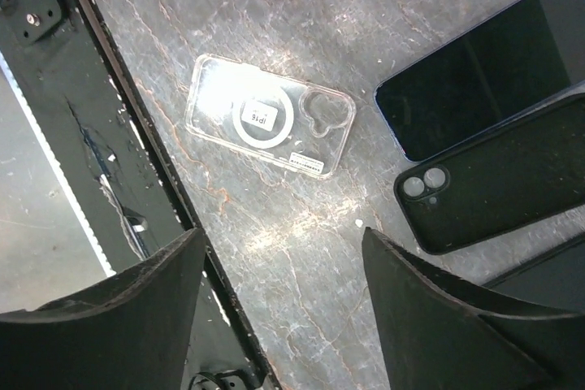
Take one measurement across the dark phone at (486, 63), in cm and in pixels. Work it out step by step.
Physical span ~ 6.9 cm
Endpoints: (470, 30), (513, 115)
Apparent span = sqrt((513 - 470)**2 + (115 - 30)**2) = 95 px
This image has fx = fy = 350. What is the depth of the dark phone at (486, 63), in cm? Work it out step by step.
Depth = focal length * physical span / apparent span = 350 * 6.9 / 95 = 25.4 cm
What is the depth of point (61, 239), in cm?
42.0
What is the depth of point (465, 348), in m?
0.07
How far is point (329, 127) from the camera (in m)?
0.30
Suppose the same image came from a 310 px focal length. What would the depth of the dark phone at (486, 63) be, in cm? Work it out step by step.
Depth = focal length * physical span / apparent span = 310 * 6.9 / 95 = 22.5 cm
